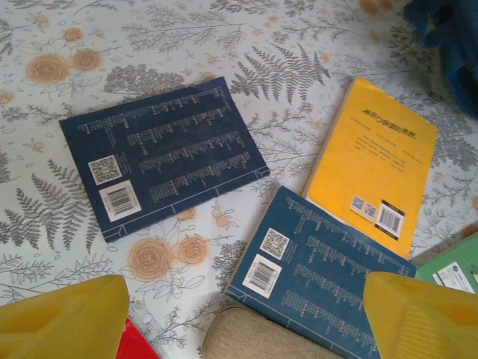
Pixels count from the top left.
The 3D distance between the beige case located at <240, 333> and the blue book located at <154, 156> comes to 18.7 centimeters.
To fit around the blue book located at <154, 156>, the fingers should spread 13.0 centimeters.
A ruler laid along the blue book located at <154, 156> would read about 18.2 centimeters.
